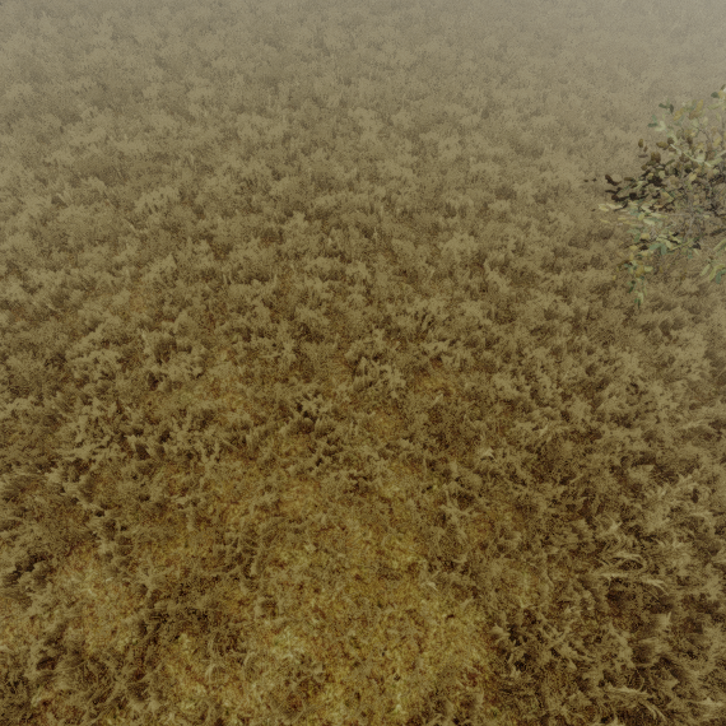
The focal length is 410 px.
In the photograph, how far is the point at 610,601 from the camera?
500 centimetres

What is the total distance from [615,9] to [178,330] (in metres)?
21.2

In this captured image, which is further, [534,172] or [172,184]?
[534,172]

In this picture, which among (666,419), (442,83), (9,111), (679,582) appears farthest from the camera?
(442,83)

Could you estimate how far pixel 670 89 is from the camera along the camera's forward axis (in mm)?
12668

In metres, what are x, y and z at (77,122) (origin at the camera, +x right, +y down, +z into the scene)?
(-6.76, -5.65, 9.80)

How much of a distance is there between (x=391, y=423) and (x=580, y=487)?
2.63m

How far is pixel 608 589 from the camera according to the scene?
16.7ft

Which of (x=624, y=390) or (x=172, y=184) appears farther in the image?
(x=172, y=184)

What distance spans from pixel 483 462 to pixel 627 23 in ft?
62.4

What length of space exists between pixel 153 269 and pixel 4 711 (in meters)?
5.76

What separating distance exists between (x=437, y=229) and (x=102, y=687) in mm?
8909

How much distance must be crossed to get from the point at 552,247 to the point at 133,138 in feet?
31.6

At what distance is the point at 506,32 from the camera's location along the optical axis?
46.0ft

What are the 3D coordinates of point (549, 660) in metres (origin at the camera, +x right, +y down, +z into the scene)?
(2.02, 3.23, 4.31)

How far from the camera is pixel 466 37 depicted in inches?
530

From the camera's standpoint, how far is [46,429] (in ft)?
18.5

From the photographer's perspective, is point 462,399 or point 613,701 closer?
point 613,701

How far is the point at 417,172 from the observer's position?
9.43m

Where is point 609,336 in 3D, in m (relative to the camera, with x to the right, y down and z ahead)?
(4.44, -0.46, 7.41)

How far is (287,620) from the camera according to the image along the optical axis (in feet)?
14.9

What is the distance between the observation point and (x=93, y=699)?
13.1 ft

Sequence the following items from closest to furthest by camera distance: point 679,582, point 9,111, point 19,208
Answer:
point 679,582 → point 19,208 → point 9,111
